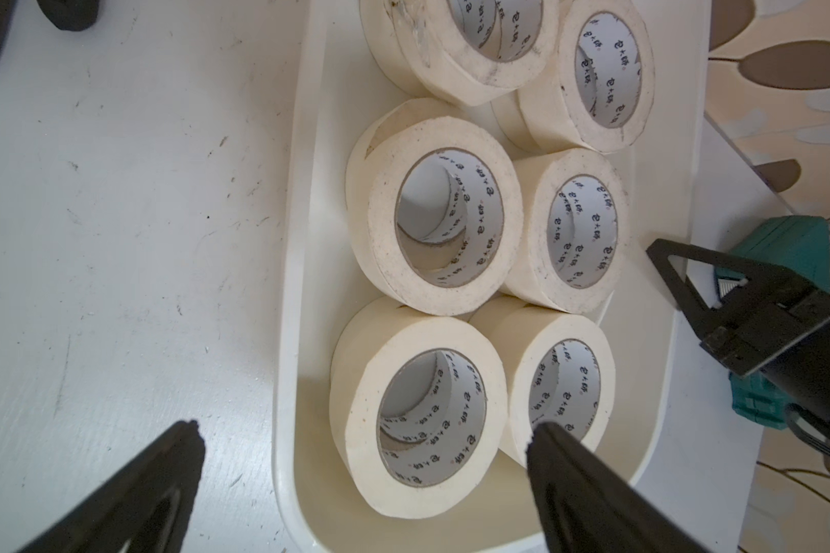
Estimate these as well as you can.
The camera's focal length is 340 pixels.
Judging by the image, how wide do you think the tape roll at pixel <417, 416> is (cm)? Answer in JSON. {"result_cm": 11.2}
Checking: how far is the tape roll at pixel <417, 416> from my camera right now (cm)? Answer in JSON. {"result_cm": 24.3}
